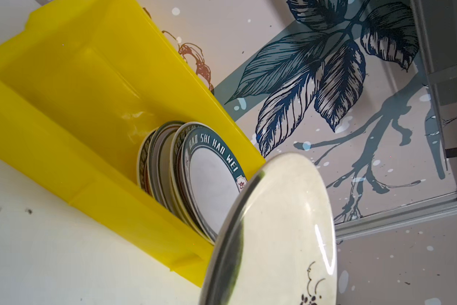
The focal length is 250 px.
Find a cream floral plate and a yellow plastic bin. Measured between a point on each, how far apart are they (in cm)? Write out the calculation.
Cream floral plate: at (275, 276), depth ≈ 15.0 cm
Yellow plastic bin: at (44, 123), depth ≈ 18.2 cm
Offset across the image ≈ 18.6 cm
Depth offset = 18.2 − 15.0 = 3.2 cm
Total distance = √(offset across the image² + depth offset²) = √(18.6² + 3.2²) = 18.9 cm
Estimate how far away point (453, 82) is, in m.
0.25
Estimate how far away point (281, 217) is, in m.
0.15
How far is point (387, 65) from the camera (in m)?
0.41
